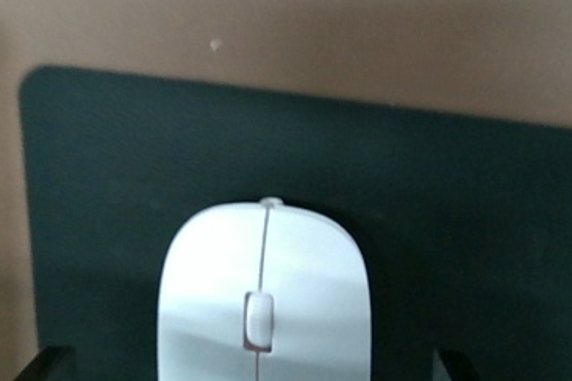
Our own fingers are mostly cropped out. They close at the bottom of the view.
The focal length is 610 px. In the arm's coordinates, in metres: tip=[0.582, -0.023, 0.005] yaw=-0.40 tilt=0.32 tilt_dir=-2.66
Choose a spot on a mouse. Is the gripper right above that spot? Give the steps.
Mouse: pixel (263, 299)
Where the gripper would land: (256, 363)
Offset right in the image ≈ 0.003 m
Offset up in the image ≈ 0.020 m
Image right, in the arm's axes = (cos(yaw), sin(yaw)) = (cos(-0.40), sin(-0.40)) = (0.921, -0.389)
Image up, in the arm's axes = (-sin(yaw), cos(yaw)) = (0.389, 0.921)
Move = offset right × image right + offset up × image up = 0.003 × (0.921, -0.389) + 0.020 × (0.389, 0.921) = (0.011, 0.017) m
Target = tip + move = (0.582, -0.023) + (0.011, 0.017) = (0.593, -0.006) m
Distance to move = √(0.011² + 0.017²) = 0.02025 m
Lined up (within 0.02 m)? 0.02025 ≥ 0.02, so no
